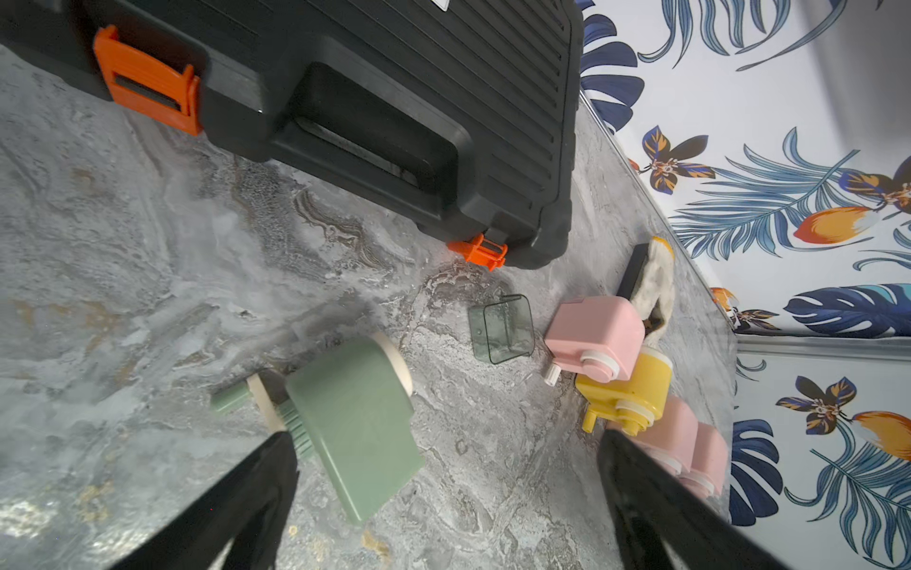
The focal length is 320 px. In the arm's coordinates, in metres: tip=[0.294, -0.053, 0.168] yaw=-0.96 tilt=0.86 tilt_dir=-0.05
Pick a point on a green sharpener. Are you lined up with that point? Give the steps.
Green sharpener: pixel (355, 424)
Where the gripper would land, going straight down: (340, 393)
Error right in the picture ≈ 0.009 m
Error up in the picture ≈ -0.016 m
Picture right, in the arm's axes = (cos(yaw), sin(yaw)) = (cos(-0.96), sin(-0.96)) = (0.574, -0.819)
Picture up, in the arm's axes = (-sin(yaw), cos(yaw)) = (0.819, 0.574)
Move = error right × picture right + error up × picture up = 0.009 × (0.574, -0.819) + (-0.016) × (0.819, 0.574) = (-0.008, -0.017) m
Target = tip + move = (0.294, -0.053) + (-0.008, -0.017) = (0.286, -0.070) m
Distance to move = √((-0.008)² + (-0.017)²) = 0.019 m
Lined up (within 0.02 m)? 0.019 < 0.02, so yes
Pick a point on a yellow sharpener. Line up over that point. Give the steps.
Yellow sharpener: pixel (641, 390)
Where the gripper would land, going straight down: (340, 393)
Error right in the picture ≈ 0.295 m
Error up in the picture ≈ -0.025 m
Picture right, in the arm's axes = (cos(yaw), sin(yaw)) = (cos(-0.96), sin(-0.96)) = (0.574, -0.819)
Picture up, in the arm's axes = (-sin(yaw), cos(yaw)) = (0.819, 0.574)
Move = error right × picture right + error up × picture up = 0.295 × (0.574, -0.819) + (-0.025) × (0.819, 0.574) = (0.149, -0.256) m
Target = tip + move = (0.294, -0.053) + (0.149, -0.256) = (0.443, -0.309) m
Distance to move = √(0.149² + (-0.256)²) = 0.296 m
Lined up already (within 0.02 m)? 0.296 ≥ 0.02, so no
